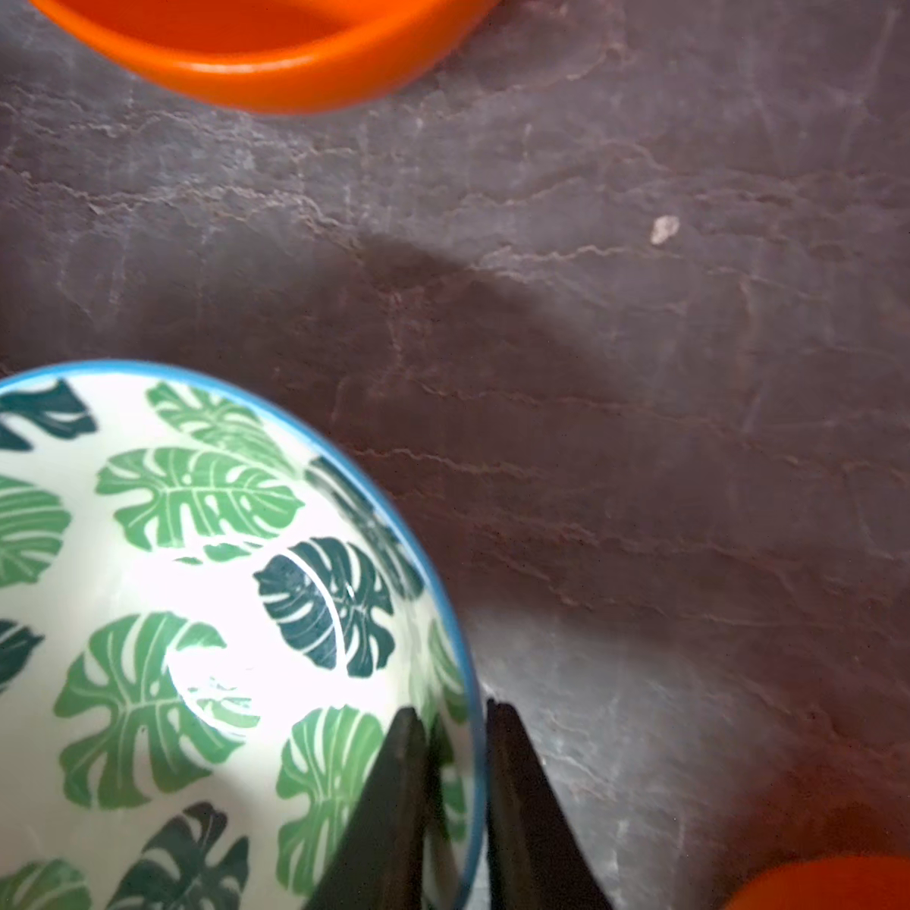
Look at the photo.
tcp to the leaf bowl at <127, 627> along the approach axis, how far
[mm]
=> about 30 millimeters
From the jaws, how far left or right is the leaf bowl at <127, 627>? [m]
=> 0.080 meters left
